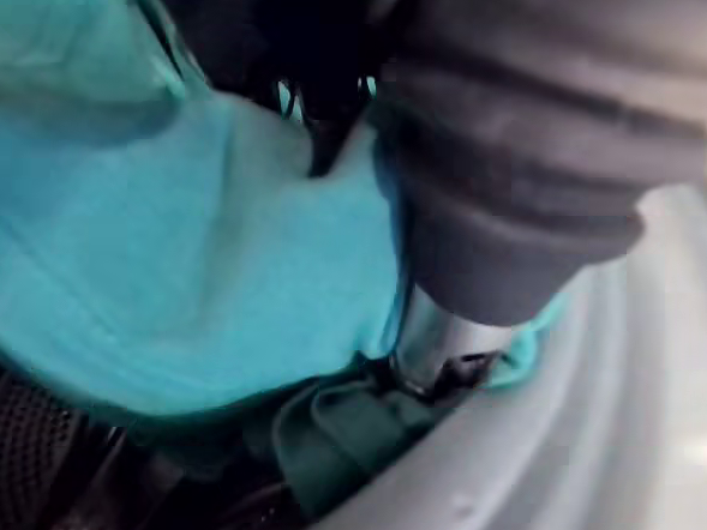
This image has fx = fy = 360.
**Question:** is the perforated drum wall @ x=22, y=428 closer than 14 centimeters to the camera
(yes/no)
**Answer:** yes

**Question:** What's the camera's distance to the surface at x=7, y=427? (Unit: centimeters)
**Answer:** about 7.9 centimeters

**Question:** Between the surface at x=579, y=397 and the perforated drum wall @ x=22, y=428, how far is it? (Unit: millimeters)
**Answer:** about 149 millimeters

